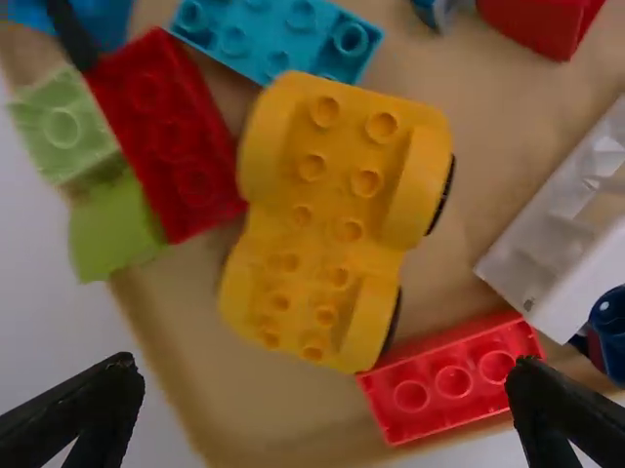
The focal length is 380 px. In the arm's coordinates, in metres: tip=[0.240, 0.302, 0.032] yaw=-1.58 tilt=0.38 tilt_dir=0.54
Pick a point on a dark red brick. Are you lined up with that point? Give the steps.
Dark red brick: pixel (166, 132)
Where the gripper would land: (341, 332)
Gap right in the picture ≈ -0.060 m
Gap up in the picture ≈ 0.065 m
Picture right, in the arm's axes = (cos(yaw), sin(yaw)) = (cos(-1.58), sin(-1.58)) = (-0.009, -1.000)
Picture up, in the arm's axes = (-sin(yaw), cos(yaw)) = (1.000, -0.009)
Move = gap right × picture right + gap up × picture up = -0.060 × (-0.009, -1.000) + 0.065 × (1.000, -0.009) = (0.066, 0.059) m
Goal = tip + move = (0.240, 0.302) + (0.066, 0.059) = (0.306, 0.361) m
Length of the move = √(0.066² + 0.059²) = 0.089 m
Lined up (within 0.02 m)? 0.089 ≥ 0.02, so no
